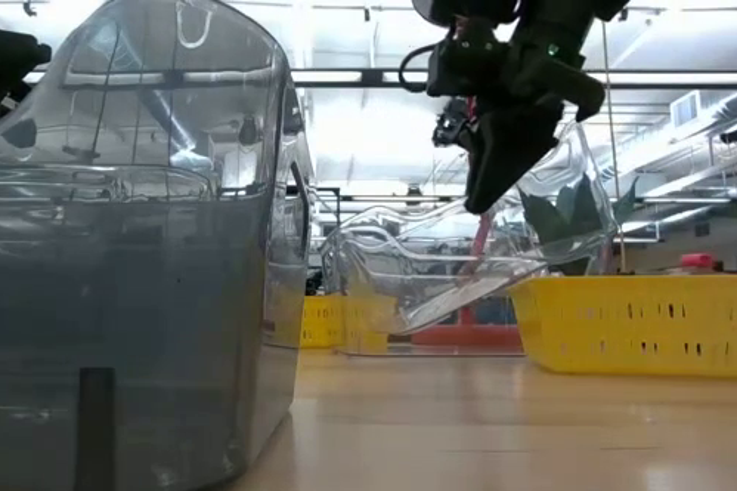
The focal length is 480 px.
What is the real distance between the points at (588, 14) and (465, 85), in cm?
10.5
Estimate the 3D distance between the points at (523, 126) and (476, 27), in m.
0.084
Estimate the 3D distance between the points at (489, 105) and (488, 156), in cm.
6.7
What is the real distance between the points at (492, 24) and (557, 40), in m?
0.061
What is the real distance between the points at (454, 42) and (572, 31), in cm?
9.7
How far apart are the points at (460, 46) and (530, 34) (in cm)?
6.7
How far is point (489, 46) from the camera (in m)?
0.371
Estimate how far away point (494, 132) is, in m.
0.380
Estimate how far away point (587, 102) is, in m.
0.318
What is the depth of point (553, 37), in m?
0.381
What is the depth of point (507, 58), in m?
0.381
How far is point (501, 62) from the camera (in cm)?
38.3
